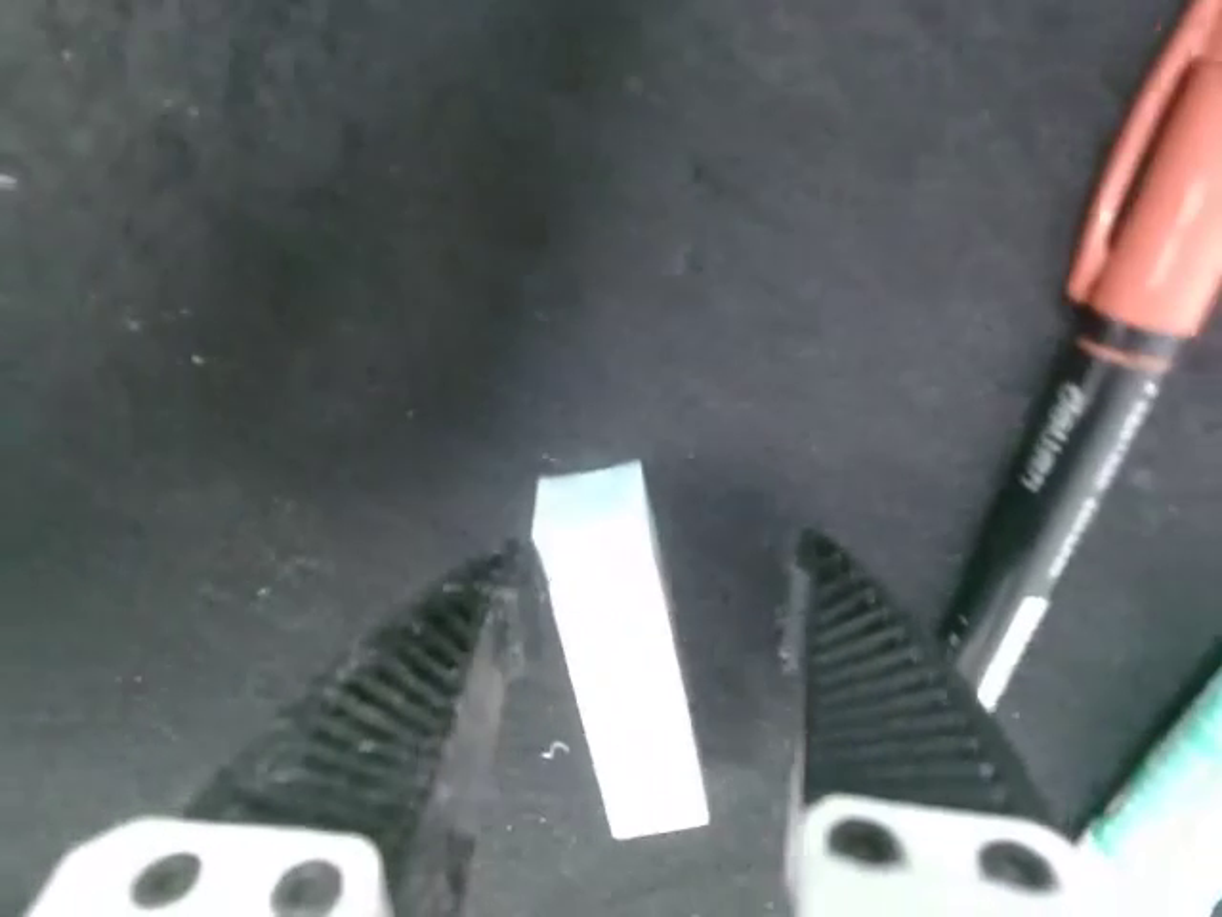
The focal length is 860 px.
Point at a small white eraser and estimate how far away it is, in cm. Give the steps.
Location: (615, 652)
Endpoints: (565, 664), (672, 643)
Span in the image = sqrt((672 - 565)^2 + (664 - 643)^2) = 109 px
Actual span: about 1.5 cm
Distance = focal length * actual span / span in the image = 860 * 1.5 / 109 = 11.8 cm
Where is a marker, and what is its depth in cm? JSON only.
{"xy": [1098, 411], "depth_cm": 10.7}
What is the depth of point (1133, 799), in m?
0.144
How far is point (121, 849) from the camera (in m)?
0.075
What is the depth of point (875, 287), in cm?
11.2
